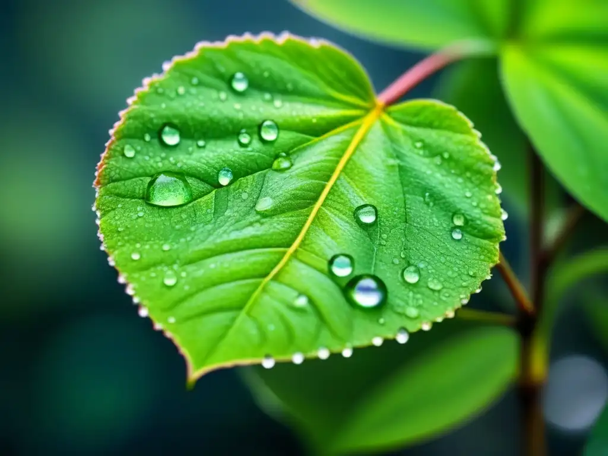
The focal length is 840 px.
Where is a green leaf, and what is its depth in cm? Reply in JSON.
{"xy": [290, 205], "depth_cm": 10.8}
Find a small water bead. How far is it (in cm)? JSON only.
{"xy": [168, 190], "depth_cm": 10.5}
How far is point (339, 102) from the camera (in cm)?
12.4
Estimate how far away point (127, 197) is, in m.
0.10
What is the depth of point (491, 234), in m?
0.11
